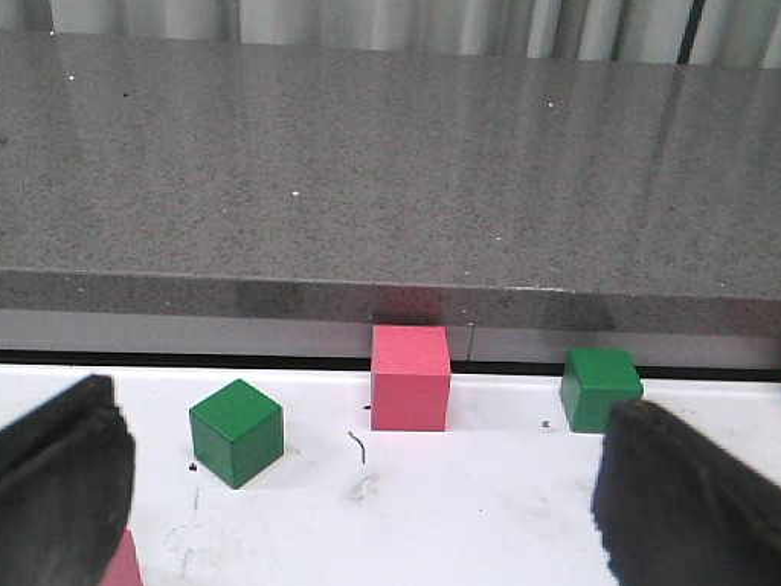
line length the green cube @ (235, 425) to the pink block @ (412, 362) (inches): 6
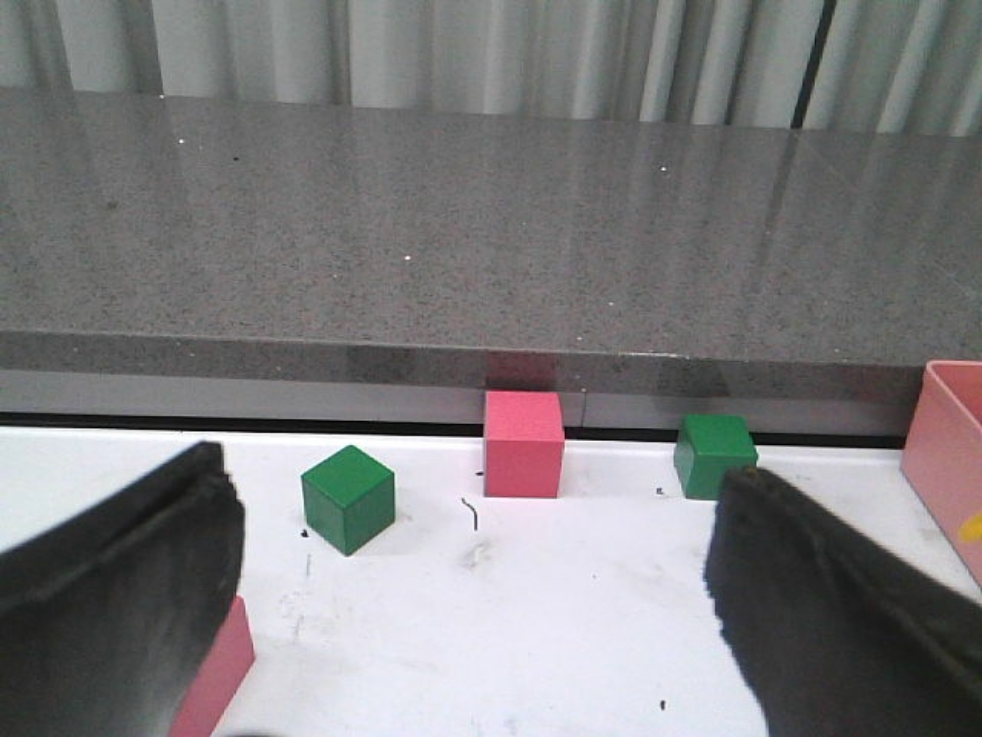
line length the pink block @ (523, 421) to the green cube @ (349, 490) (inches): 6
